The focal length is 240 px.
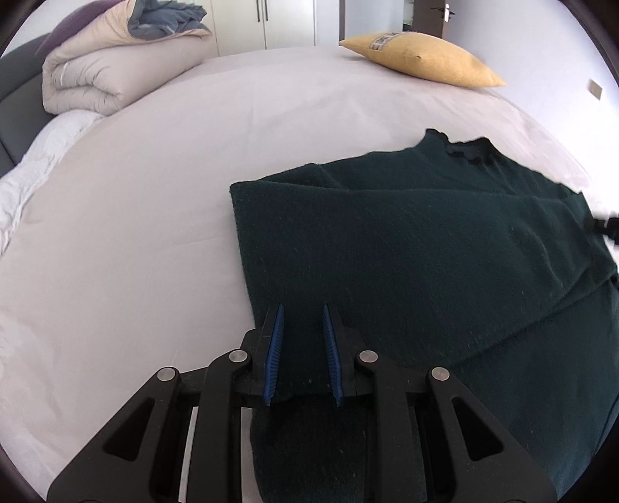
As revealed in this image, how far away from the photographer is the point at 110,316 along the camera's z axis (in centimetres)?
12.8

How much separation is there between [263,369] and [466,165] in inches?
10.78

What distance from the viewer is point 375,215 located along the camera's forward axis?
155 millimetres

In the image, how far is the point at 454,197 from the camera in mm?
166

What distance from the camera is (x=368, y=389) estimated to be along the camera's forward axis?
6.6cm

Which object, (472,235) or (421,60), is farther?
(421,60)

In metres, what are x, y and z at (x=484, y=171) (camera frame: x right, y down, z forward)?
(0.209, -0.091, 0.205)

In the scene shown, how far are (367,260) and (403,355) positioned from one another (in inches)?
2.28

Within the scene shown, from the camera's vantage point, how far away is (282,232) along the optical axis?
0.506 ft

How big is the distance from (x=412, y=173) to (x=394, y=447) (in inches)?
8.25

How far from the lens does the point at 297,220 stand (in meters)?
0.16

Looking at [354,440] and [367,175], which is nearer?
[354,440]

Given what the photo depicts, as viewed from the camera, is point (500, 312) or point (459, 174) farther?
point (459, 174)

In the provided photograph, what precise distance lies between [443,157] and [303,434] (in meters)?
0.27

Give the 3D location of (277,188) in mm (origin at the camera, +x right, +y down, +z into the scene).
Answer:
(-18, -47, 174)

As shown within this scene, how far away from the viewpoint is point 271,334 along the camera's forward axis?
0.308 feet

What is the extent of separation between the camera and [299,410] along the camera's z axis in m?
0.10
